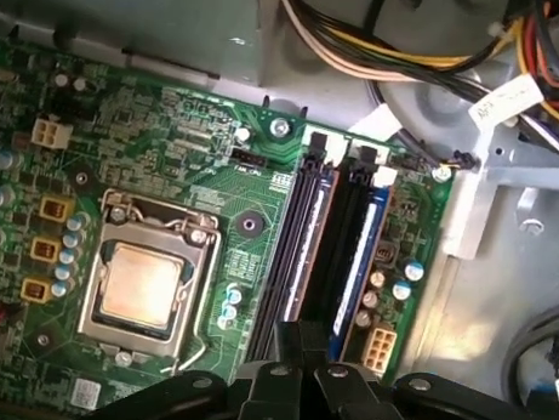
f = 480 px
Input: Say whether the processor socket near (141, 288) is located less than 300 mm from the camera that shot this. Yes or no?
Output: yes
Input: Along the viewing direction, how far away is the surface at (392, 165) in mm? Roughly is fine. Reply in plain English.
Output: It's about 209 mm away.
Input: Estimate how far from the lens the surface at (40, 32) is. Report lengths in mm. Roughly is fine. Reply in plain English.
Output: Somewhere near 201 mm.
Input: Is the distance from the camera to the surface at (532, 100) smaller than the distance from the camera to the surface at (507, 270)? Yes or no?
Output: yes
Input: What's the camera's distance to the surface at (205, 100) in mm? Roughly is fine. Reply in plain English.
Output: It's 202 mm away.
Input: i need the depth for the surface at (554, 367)
Report lengths in mm. Roughly is fine. Reply in plain English.
Output: Close to 217 mm.
